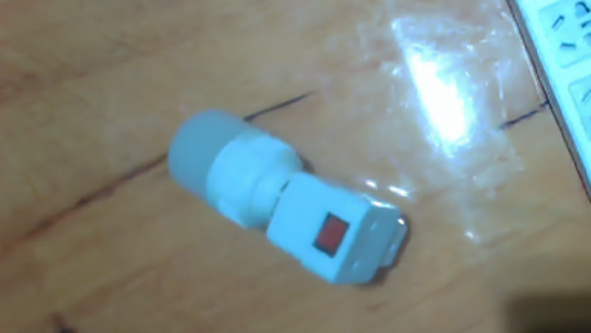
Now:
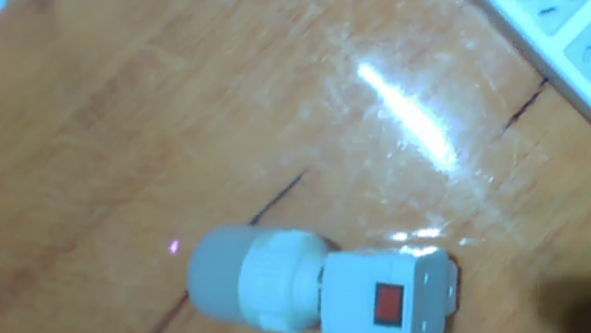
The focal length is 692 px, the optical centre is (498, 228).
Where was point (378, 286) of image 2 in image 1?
[328, 215]
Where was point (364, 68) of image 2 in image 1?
[396, 28]
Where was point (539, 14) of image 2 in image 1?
[560, 45]
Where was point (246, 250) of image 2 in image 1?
[230, 140]
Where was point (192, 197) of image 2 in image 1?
[205, 75]
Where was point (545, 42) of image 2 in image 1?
[556, 71]
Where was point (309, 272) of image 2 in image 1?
[275, 180]
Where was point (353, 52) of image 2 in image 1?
[392, 11]
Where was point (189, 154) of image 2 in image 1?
[217, 37]
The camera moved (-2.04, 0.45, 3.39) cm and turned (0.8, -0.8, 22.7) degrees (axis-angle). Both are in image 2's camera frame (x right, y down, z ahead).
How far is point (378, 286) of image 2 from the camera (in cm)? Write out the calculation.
Match in image 1: (328, 215)
Lens distortion: small
Corrected for the turn = (328, 215) rotated by (-0.8, 0.8, -22.7) degrees = (348, 289)
Shift in x = 348 - 378 = -30 px
Pixels from centre = 348 - 498 = -150 px
Depth = (focal length * move right - pixels from centre * move ahead) / shift = (692 * (-2.04) - (-150) * 3.39) / (-30) = (-1411.68 - (-508.5)) / (-30) = -903.18 / (-30) = 30.1 cm
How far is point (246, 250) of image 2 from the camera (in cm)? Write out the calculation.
Match in image 1: (230, 140)
Lens distortion: small
Corrected for the turn = (230, 140) rotated by (-0.8, 0.8, -22.7) degrees = (230, 258)
Shift in x = 230 - 246 = -16 px
Pixels from centre = 230 - 498 = -268 px
Depth = (focal length * move right - pixels from centre * move ahead) / shift = (692 * (-2.04) - (-268) * 3.39) / (-16) = (-1411.68 - (-908.52)) / (-16) = -503.16 / (-16) = 31.4 cm
